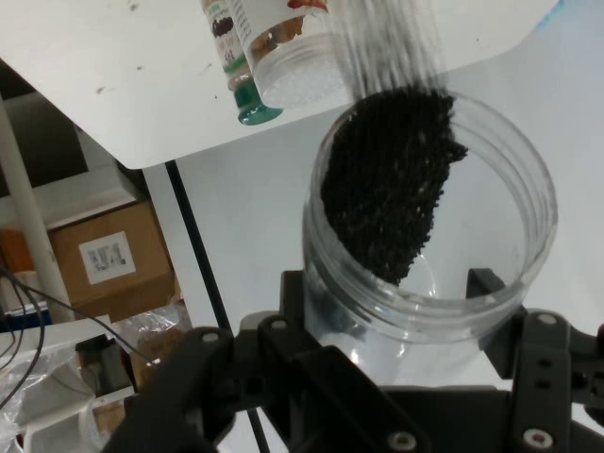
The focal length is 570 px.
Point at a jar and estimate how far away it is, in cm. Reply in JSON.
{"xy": [284, 33], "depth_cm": 32.9}
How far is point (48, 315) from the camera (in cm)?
108.7
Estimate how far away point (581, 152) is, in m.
1.03
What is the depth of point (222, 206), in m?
1.13
